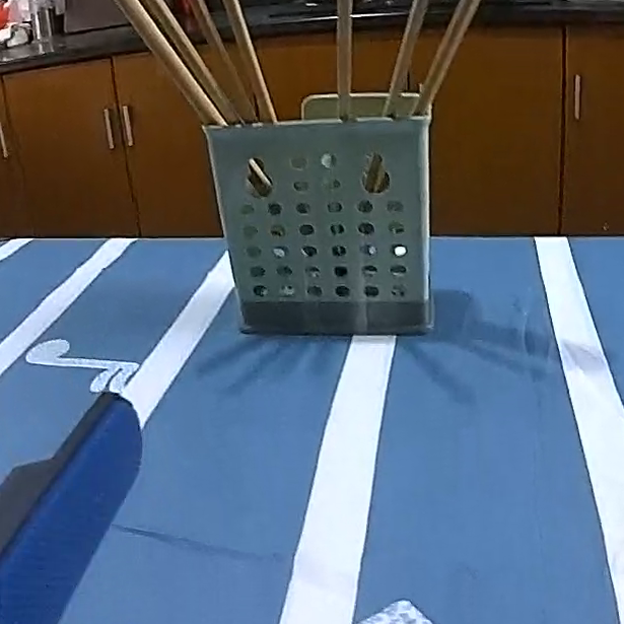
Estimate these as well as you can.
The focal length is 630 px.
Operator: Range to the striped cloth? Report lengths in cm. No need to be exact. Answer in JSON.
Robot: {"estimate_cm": 21}
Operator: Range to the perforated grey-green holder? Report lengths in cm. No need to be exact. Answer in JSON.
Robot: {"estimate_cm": 38}
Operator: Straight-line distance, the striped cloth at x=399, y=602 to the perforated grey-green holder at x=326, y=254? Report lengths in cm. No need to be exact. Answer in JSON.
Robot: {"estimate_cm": 22}
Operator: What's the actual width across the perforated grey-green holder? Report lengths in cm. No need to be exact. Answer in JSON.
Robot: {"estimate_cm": 13}
